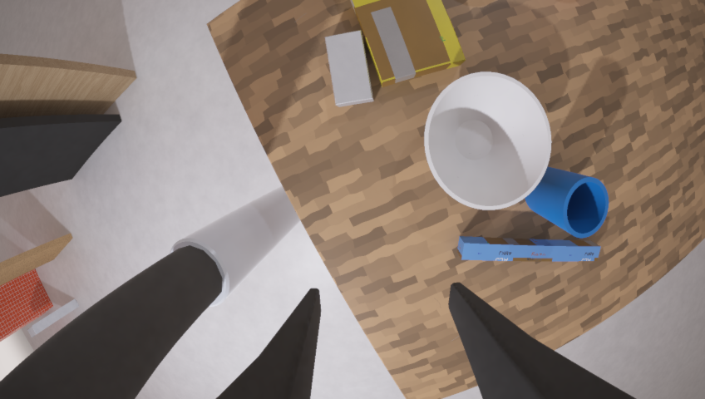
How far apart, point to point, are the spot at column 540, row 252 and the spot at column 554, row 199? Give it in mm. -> about 78 millimetres
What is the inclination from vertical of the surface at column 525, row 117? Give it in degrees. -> about 31°
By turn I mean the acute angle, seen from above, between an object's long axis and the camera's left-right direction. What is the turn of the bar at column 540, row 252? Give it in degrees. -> about 2°
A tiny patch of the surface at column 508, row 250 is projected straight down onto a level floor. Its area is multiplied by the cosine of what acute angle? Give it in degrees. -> about 0°
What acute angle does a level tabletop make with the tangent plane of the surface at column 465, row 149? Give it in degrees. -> about 0°
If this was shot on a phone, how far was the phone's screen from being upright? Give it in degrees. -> about 76°
